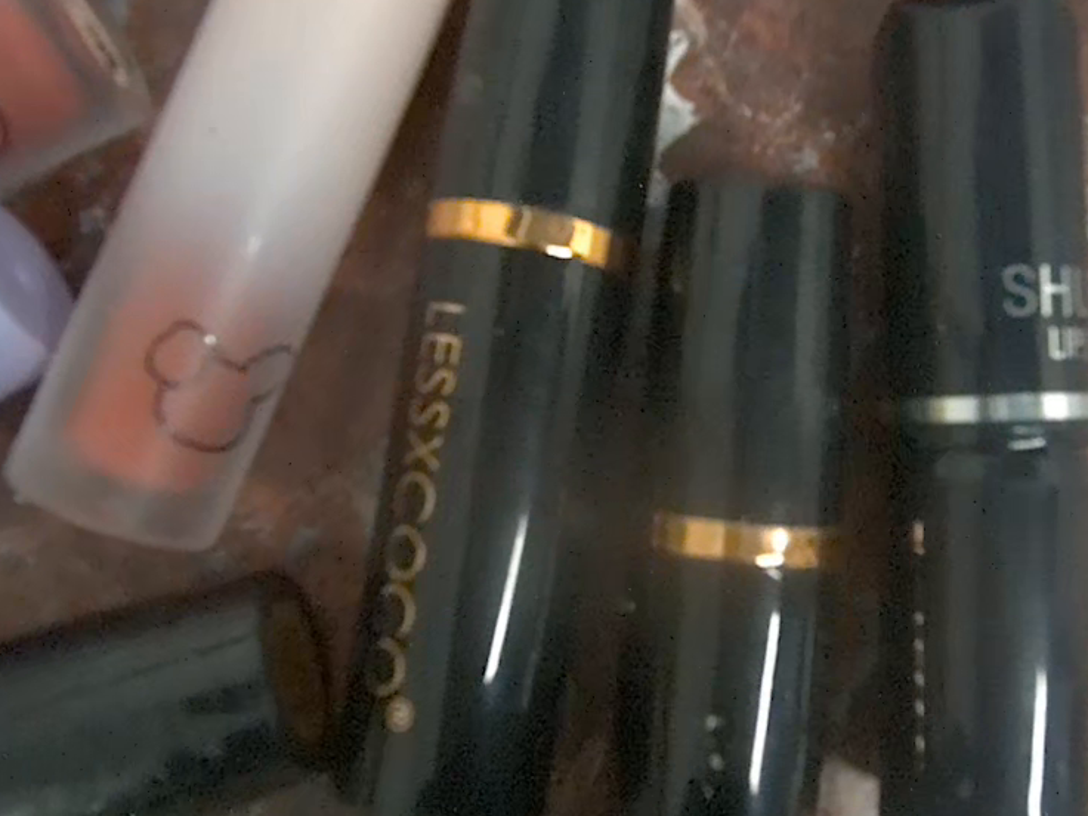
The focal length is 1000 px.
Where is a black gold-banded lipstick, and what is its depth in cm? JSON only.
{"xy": [728, 556], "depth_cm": 8.7}
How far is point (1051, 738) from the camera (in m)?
0.09
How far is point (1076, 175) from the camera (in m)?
0.09
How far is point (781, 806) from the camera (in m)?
0.09
